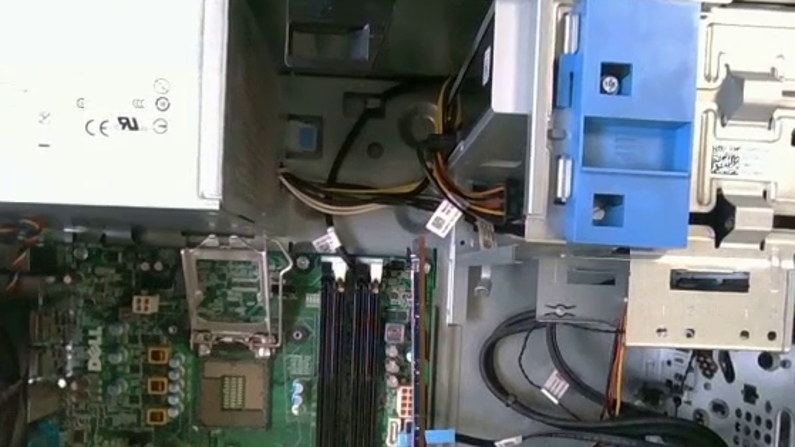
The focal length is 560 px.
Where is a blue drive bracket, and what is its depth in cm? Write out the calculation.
Position in the image: (627, 80)
Endpoints: (564, 117), (693, 125)
Size in the image = √((693 - 564)² + (125 - 117)²) = 129 px
Physical size ≈ 4.2 cm
Distance = focal length · physical size / size in the image = 560 · 4.2 / 129 = 18.2 cm
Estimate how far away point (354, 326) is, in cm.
33.2
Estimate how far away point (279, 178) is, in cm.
32.0
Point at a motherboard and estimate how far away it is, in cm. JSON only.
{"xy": [188, 434], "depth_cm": 33.8}
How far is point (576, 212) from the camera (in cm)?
18.5
